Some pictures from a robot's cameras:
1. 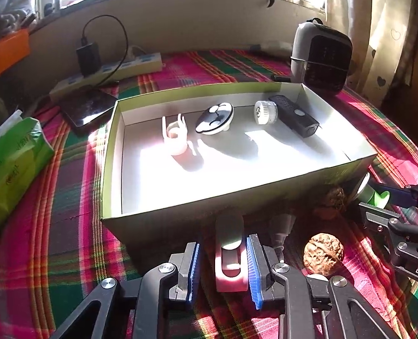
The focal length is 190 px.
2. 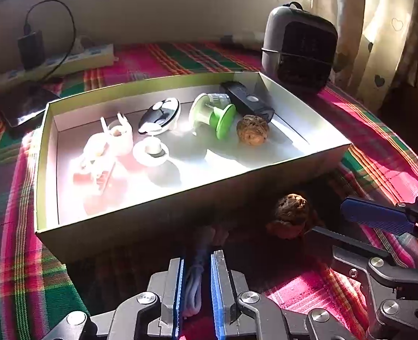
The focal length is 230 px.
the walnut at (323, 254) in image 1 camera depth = 9.4 centimeters
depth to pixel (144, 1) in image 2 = 39.6 centimeters
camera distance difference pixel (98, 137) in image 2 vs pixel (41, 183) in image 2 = 4.3 centimeters
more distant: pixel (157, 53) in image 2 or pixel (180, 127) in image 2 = pixel (157, 53) in image 2
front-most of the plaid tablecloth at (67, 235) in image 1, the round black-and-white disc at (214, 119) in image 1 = the plaid tablecloth
